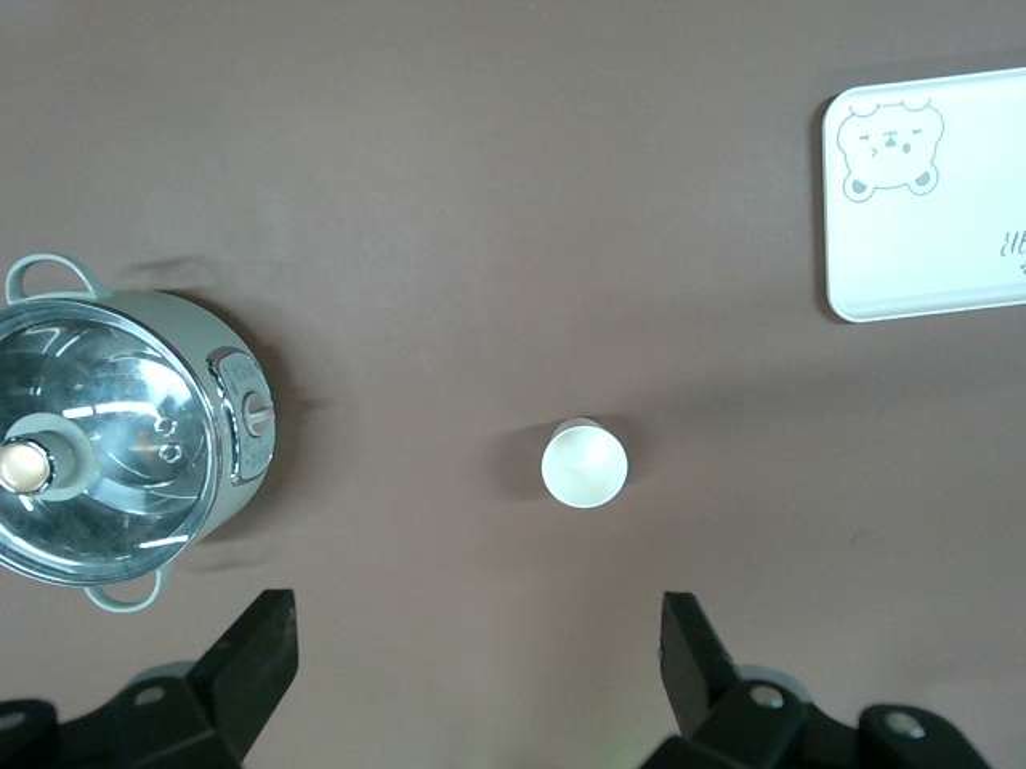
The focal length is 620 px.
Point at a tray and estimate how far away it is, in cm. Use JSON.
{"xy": [924, 156], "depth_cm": 60.2}
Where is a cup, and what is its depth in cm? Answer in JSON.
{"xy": [585, 457], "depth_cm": 56.0}
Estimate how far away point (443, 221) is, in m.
0.601
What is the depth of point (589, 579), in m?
0.663
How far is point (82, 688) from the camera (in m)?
0.673
